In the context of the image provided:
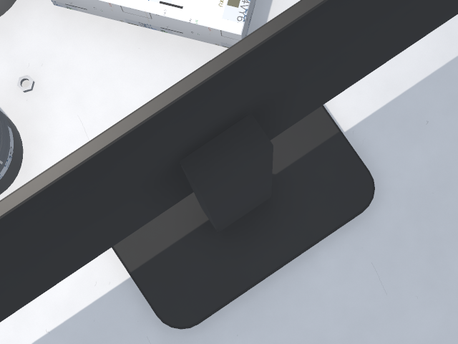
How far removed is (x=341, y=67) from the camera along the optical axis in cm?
81.1

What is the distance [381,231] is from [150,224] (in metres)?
0.20

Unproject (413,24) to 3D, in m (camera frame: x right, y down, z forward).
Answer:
(0.131, -0.104, 0.836)

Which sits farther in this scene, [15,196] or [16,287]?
[16,287]

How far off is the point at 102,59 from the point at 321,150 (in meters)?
0.21

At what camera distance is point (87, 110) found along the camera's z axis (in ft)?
3.40

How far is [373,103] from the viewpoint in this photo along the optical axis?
3.381 ft

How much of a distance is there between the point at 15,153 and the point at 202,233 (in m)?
0.17

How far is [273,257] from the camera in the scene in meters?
1.00

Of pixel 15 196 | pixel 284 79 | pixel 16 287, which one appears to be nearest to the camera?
pixel 15 196

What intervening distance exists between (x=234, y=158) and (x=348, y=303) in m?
0.30

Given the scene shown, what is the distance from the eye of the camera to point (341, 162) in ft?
3.33

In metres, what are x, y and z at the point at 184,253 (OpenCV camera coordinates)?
(-0.038, 0.069, 1.007)

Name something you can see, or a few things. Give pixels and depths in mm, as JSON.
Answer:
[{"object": "nut", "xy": [22, 80], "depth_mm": 1040}]

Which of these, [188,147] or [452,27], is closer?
[188,147]

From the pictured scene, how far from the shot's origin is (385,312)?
39.56 inches

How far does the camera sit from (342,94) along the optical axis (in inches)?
40.65

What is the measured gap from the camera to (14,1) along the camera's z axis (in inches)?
41.41
